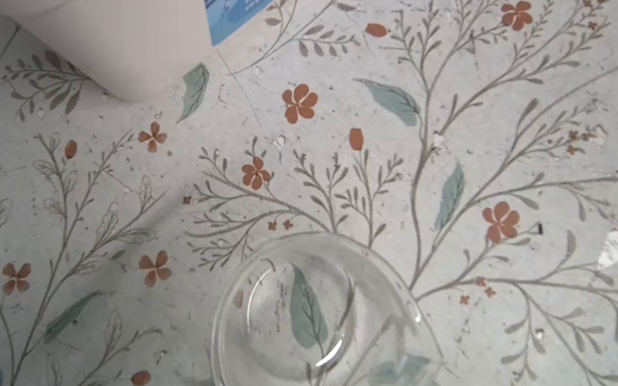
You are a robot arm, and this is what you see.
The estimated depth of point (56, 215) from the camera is 192mm.
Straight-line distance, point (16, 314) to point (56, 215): 43mm.
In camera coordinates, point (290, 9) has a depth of 213mm.
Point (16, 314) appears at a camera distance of 185mm.
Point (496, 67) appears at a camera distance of 218mm.
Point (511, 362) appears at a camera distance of 203mm.
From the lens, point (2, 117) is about 194mm away.
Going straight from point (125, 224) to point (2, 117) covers 78mm.
